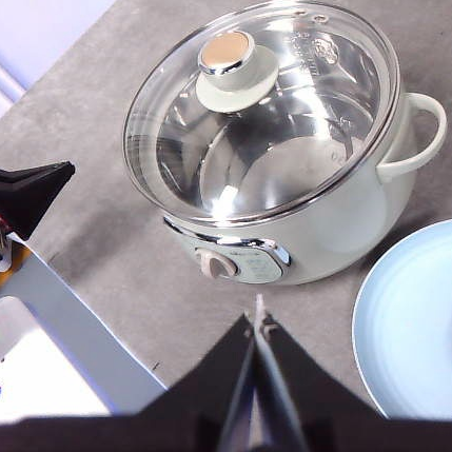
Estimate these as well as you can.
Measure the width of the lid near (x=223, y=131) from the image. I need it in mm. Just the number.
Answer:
242
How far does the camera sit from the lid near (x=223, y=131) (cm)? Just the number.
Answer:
50.7
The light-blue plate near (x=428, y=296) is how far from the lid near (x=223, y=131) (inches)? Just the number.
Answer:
10.4
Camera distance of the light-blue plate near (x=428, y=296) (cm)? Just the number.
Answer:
40.5
